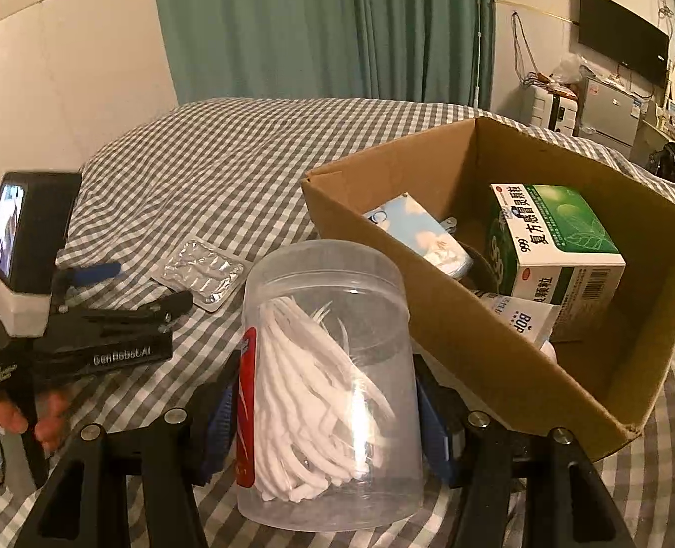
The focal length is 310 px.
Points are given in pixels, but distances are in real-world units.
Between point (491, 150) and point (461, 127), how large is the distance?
0.033 meters

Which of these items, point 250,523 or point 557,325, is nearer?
point 250,523

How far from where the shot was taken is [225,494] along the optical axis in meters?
0.138

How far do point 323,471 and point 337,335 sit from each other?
0.040m

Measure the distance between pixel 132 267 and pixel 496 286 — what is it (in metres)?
0.344

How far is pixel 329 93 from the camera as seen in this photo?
1.513 m

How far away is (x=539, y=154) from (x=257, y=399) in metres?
0.250

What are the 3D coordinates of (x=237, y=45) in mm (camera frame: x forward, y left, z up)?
(841, 350, 823)

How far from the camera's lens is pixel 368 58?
172.5 cm

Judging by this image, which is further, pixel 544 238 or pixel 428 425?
pixel 544 238

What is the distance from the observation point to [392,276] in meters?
0.111

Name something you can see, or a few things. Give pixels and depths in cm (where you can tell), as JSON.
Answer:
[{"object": "cardboard box", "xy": [516, 377]}, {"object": "white pack", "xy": [521, 317], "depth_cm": 13.2}]

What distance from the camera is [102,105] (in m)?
0.471

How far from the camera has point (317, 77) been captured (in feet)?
4.365

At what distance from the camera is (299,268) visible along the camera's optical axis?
0.335 ft

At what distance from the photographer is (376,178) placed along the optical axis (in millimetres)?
210

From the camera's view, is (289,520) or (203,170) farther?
(203,170)

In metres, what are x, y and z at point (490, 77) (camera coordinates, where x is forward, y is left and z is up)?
(1.516, -1.003, 1.269)
